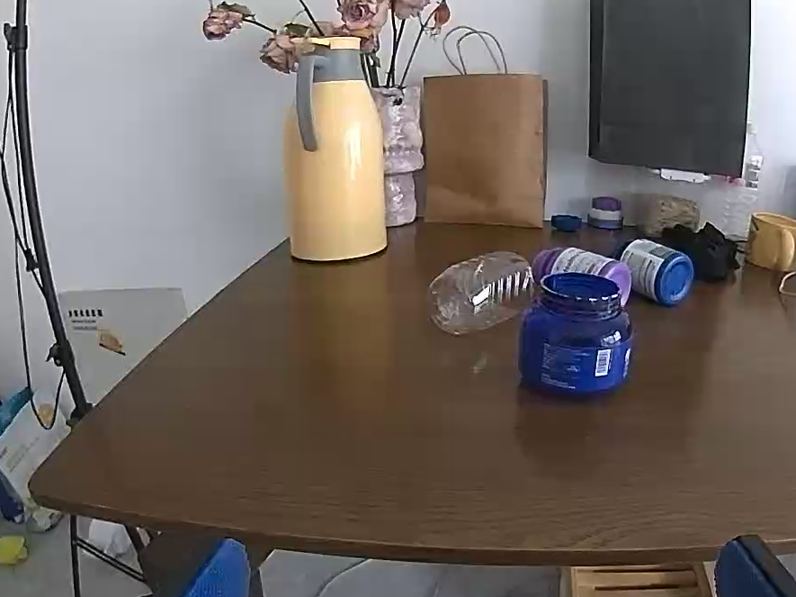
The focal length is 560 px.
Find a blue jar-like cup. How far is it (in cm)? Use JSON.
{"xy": [576, 336], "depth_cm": 39.5}
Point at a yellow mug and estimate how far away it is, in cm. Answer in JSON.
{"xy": [775, 241], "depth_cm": 73.8}
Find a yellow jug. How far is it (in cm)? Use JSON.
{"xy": [333, 150], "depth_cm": 65.3}
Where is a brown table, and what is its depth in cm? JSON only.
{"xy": [393, 470], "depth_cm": 34.6}
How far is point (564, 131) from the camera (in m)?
0.90
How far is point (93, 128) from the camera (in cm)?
90.6
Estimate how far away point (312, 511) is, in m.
0.31
